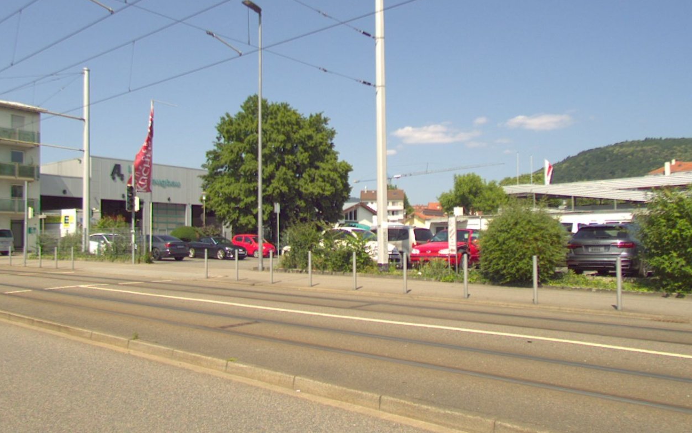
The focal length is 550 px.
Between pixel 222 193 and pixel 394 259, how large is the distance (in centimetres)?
2523

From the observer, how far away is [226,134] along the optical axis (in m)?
41.4

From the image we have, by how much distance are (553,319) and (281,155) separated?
33.8 meters

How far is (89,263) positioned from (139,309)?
18594 millimetres

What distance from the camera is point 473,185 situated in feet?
244

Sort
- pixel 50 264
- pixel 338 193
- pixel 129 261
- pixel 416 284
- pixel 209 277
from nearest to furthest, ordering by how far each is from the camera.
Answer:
1. pixel 416 284
2. pixel 209 277
3. pixel 129 261
4. pixel 50 264
5. pixel 338 193

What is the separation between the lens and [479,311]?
9894 millimetres

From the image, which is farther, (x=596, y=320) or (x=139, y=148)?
(x=139, y=148)

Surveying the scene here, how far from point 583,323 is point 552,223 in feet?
17.9

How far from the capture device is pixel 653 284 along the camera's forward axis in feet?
42.1

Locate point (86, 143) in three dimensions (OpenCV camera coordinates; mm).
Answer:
(-13397, -3653, 27809)

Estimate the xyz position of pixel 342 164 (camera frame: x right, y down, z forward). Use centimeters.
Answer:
(-31, -393, 4290)

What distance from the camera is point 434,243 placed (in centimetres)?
1798

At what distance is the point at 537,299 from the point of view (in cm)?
1113

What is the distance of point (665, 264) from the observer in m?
12.1

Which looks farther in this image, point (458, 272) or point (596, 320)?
point (458, 272)

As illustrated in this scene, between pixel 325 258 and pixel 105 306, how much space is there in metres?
8.76

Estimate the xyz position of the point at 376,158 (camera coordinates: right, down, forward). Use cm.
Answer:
(92, -171, 1701)

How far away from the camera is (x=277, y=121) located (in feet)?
138

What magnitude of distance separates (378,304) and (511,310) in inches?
98.0

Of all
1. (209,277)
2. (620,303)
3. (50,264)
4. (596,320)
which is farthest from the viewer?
(50,264)

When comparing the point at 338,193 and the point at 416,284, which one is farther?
the point at 338,193

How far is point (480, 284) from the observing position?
47.8 feet
